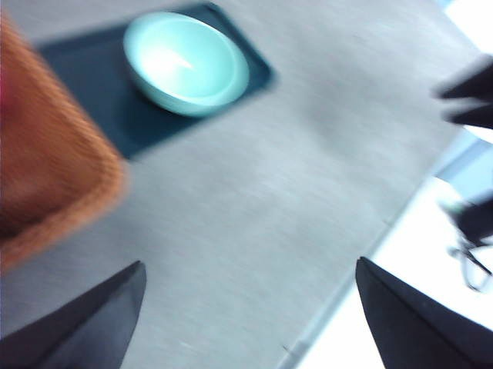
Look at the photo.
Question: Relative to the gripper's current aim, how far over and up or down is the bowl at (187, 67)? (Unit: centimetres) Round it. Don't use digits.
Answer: Eight centimetres to the left, six centimetres up

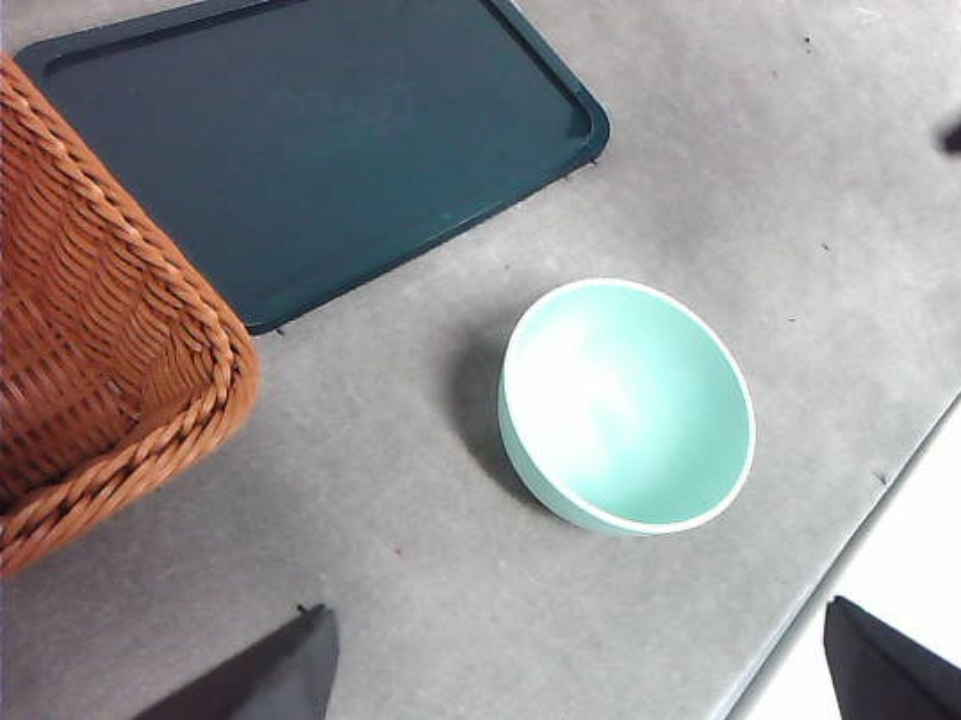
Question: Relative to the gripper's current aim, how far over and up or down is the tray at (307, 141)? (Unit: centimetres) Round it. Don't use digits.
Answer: Fourteen centimetres to the left, six centimetres up

